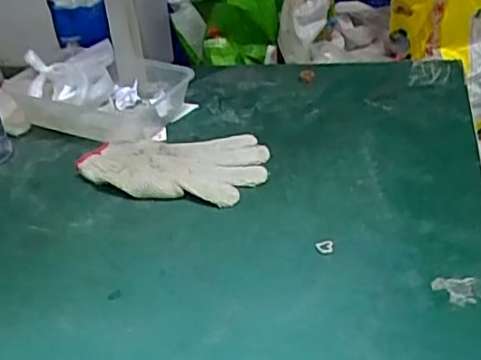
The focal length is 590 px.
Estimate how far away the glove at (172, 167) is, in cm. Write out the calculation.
Endpoints: (75, 168), (270, 156)
True size: about 21.8 cm
Size in the image = sqrt((270 - 75)^2 + (168 - 156)^2) = 195 px
Distance from the camera = focal length * true size / size in the image = 590 * 21.8 / 195 = 66.0 cm
